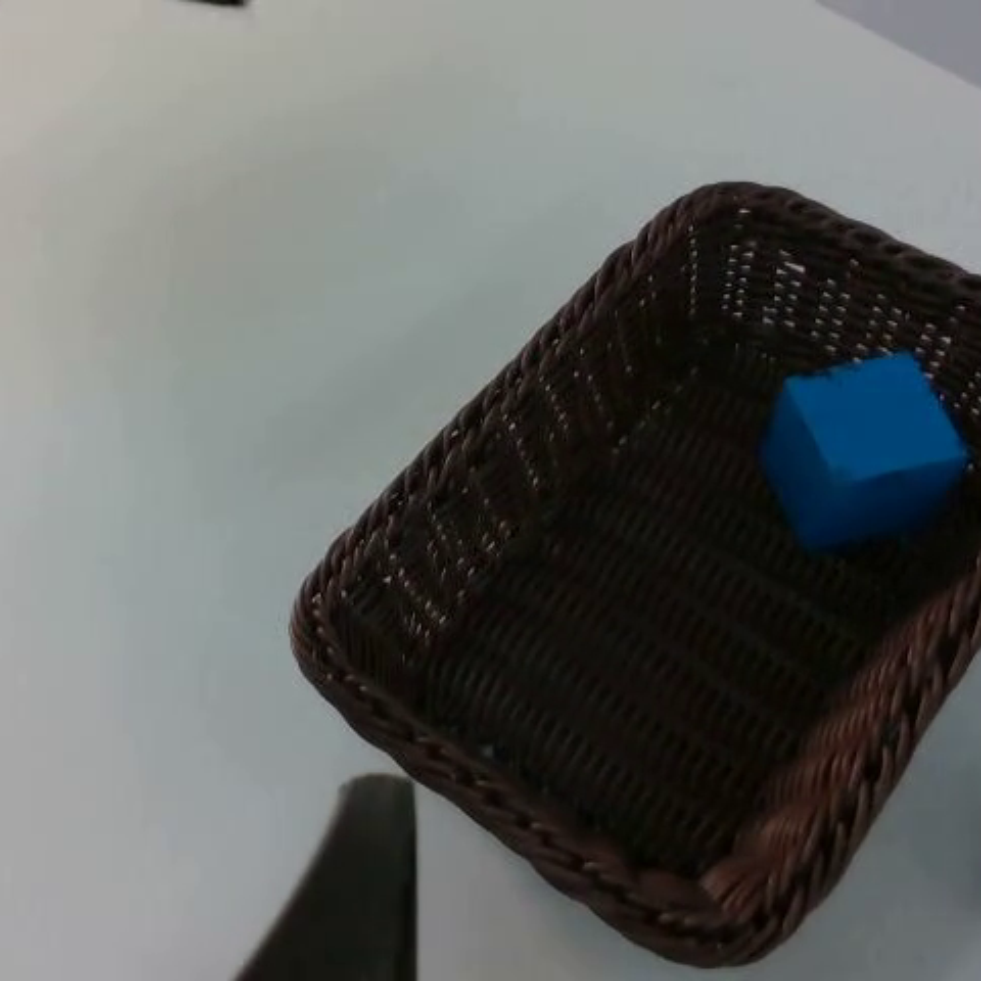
Which half of the photo, right or left, would you crop off to get rid of the block at (861, 448)? -> right
If a pan meant to centre the block at (861, 448) went the right way but far too far, which edge of the view would the block at (861, 448) drift toward, left or right? -> left
